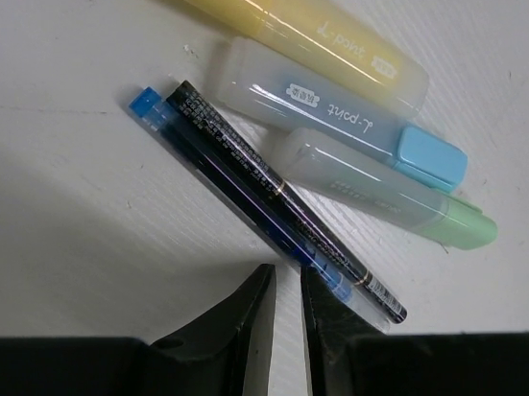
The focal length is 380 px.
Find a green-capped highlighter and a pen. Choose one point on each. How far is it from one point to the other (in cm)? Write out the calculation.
Green-capped highlighter: pixel (310, 159), depth ≈ 13.3 cm
Pen: pixel (233, 150), depth ≈ 12.8 cm
Gap in the image plane ≈ 2.6 cm
Depth gap = 13.3 - 12.8 = 0.5 cm
Straight-line distance = √(gap in the image plane² + depth gap²) = √(2.6² + 0.5²) = 2.6 cm
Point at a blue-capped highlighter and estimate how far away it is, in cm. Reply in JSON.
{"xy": [261, 83], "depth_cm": 12.5}
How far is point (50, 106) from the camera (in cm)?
10.8
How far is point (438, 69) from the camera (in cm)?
17.3
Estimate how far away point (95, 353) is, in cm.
3.4
